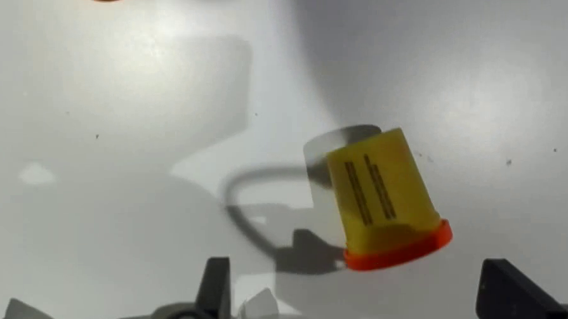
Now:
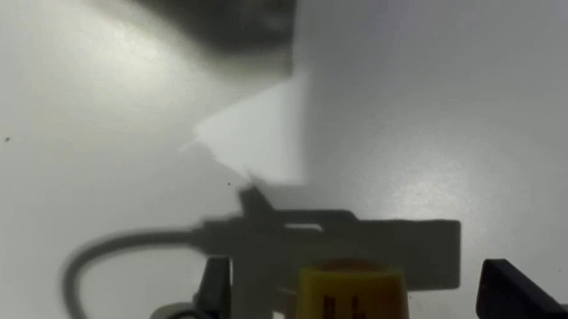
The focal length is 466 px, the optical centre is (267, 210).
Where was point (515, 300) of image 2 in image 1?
on the gripper
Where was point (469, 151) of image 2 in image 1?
[433, 17]
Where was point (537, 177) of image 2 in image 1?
[496, 17]
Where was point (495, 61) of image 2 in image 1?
out of view
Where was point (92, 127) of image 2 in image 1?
[153, 100]
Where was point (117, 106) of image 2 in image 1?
[166, 79]
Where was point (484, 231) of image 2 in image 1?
[467, 75]
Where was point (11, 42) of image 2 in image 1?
[83, 60]
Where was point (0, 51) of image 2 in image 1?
[78, 69]
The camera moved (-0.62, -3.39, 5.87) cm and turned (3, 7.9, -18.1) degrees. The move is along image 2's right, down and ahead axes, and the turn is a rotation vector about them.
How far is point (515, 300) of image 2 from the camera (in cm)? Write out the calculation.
In image 1: it moves with the camera, so can't triangulate
Depth ~ 13.7 cm
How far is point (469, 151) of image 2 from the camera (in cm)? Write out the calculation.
In image 1: (433, 17)
Lens distortion: small
Without the rotation = (433, 17) rotated by (-3, -7.9, 18.1) degrees = (407, 100)
Parallax in x = 407 - 469 = -62 px
Pixels from centre = 407 - 267 = 140 px
Depth = (focal length * move right - pixels from centre * move ahead) / parallax = (466 * (-0.62) - 140 * 5.87) / (-62) = (-288.92 - 821.8) / (-62) = -1110.72 / (-62) = 17.9 cm
